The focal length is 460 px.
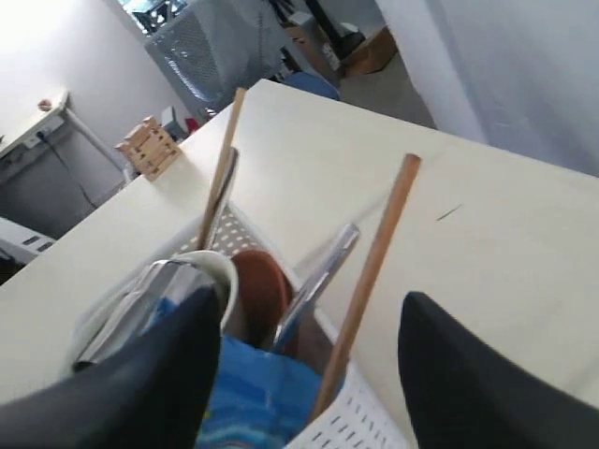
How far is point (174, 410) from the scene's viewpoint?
68 millimetres

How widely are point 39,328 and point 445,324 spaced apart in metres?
0.598

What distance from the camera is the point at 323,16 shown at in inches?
101.56

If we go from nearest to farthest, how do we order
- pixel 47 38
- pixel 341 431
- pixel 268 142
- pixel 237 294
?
pixel 341 431, pixel 237 294, pixel 268 142, pixel 47 38

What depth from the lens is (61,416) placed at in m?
0.061

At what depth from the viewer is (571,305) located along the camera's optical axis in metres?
0.240

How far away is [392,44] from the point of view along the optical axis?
2286 mm

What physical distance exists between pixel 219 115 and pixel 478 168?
0.529 metres

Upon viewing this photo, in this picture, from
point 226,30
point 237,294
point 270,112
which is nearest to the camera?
point 237,294

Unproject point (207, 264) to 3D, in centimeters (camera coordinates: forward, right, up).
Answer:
(29.1, -5.8, -3.6)

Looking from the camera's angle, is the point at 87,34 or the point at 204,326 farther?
the point at 87,34

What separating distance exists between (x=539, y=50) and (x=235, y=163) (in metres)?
0.510

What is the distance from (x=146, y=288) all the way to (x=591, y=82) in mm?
604

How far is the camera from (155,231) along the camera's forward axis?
58.7cm

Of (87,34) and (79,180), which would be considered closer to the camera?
(87,34)

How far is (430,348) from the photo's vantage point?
0.090m

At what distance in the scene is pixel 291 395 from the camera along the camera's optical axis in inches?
7.50

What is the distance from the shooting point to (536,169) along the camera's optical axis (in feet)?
1.035

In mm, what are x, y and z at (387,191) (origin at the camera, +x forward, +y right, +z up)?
(388, 75, 14)

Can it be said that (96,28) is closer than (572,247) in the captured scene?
No

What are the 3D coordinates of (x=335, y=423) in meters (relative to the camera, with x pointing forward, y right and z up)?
(0.175, 0.014, -0.081)

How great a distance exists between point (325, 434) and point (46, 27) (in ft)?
8.731

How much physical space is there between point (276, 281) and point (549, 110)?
0.611m
